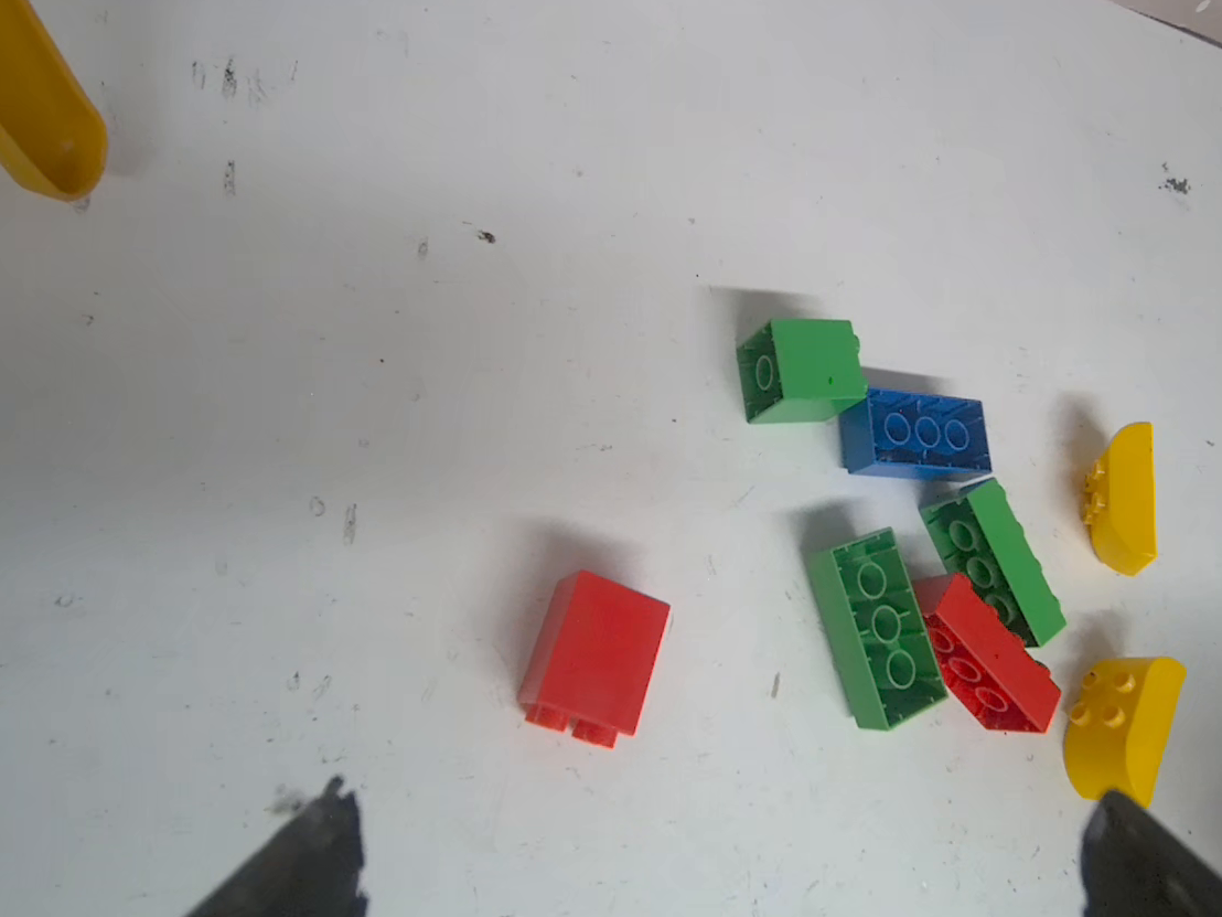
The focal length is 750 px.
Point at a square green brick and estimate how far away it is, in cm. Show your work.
Location: (799, 362)
Endpoints: (740, 376), (859, 363)
Size in pixels = √((859 - 740)² + (376 - 363)²) = 120 px
Physical size ≈ 4.8 cm
Depth = focal length × physical size / size in pixels = 750 × 4.8 / 120 = 30.0 cm
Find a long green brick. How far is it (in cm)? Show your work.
Location: (857, 574)
Endpoints: (830, 647), (922, 617)
Size in pixels = √((922 - 830)² + (647 - 617)²) = 97 px
Physical size ≈ 3.9 cm
Depth = focal length × physical size / size in pixels = 750 × 3.9 / 97 = 30.2 cm
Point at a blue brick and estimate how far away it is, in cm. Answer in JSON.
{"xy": [915, 436], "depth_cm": 31.6}
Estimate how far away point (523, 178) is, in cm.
29.7
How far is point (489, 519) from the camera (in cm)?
25.3
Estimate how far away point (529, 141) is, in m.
0.303
